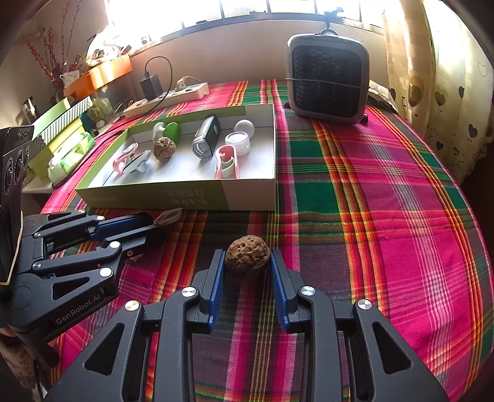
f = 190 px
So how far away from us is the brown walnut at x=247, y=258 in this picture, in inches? Maybe 4.2 inches.
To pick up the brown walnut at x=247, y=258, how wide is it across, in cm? Around 2.8 centimetres, I'd say.
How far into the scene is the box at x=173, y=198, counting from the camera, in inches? It's about 6.1 inches away.
